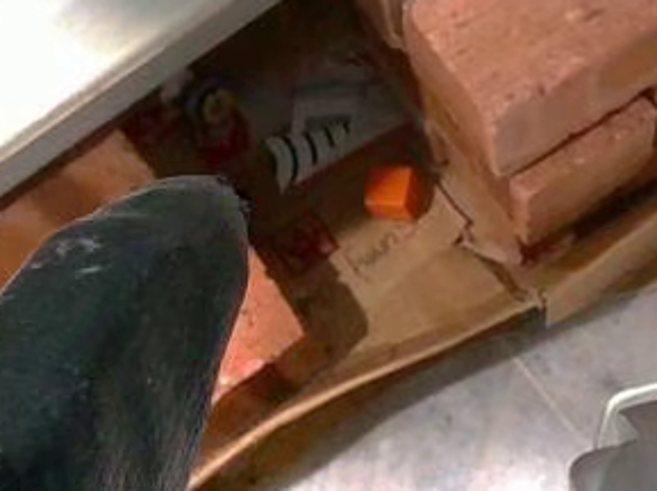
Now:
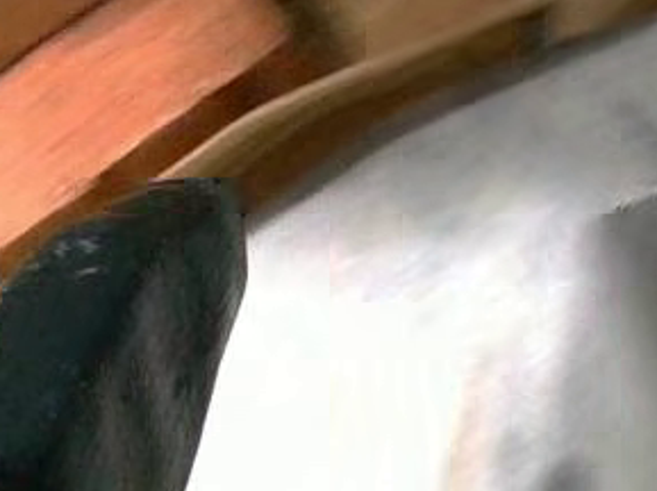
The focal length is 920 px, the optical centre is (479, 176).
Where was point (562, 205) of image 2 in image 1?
[551, 475]
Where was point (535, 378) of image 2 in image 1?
out of view
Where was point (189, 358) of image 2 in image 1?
on the gripper
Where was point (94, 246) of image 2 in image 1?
on the gripper
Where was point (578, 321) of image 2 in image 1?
out of view
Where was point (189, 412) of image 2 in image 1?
on the gripper
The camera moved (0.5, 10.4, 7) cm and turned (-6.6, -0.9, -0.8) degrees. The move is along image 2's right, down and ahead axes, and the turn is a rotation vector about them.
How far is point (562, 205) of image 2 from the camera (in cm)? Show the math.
Match in image 1: (551, 475)
Lens distortion: small
Corrected for the turn = (551, 475) rotated by (6.6, 0.9, 0.8) degrees = (560, 363)
Shift in y = 363 - 205 = 158 px
Pixels from centre = 363 - 176 = 187 px
Depth = (focal length * move down - pixels from centre * move ahead) / shift = (920 * 10.4 - 187 * 7) / 158 = (9568 - 1309) / 158 = 8259 / 158 = 52.3 cm
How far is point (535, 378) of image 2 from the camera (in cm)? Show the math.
Match in image 1: out of view, so can't triangulate
Estimated depth ~ 49.0 cm
